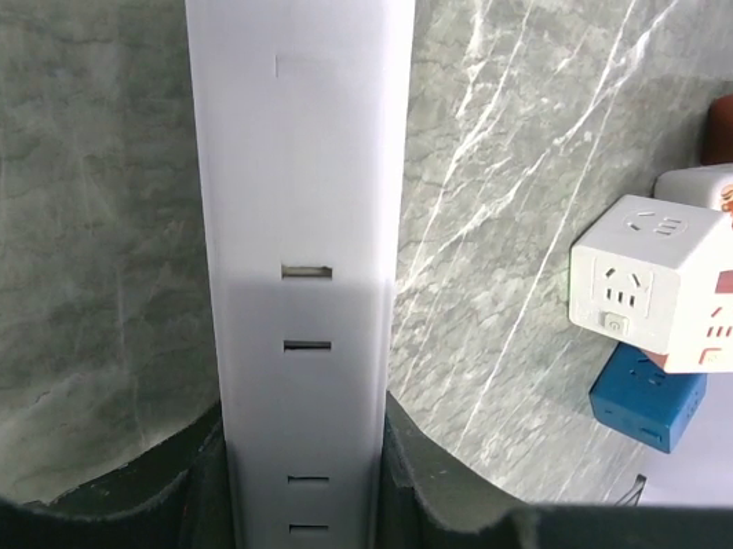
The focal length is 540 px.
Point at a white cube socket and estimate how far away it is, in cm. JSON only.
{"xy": [645, 271], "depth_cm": 27.2}
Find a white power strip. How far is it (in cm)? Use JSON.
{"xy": [299, 79], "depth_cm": 7.5}
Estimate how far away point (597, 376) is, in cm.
41.2
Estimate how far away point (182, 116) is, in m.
0.129
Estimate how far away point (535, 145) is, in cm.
23.8
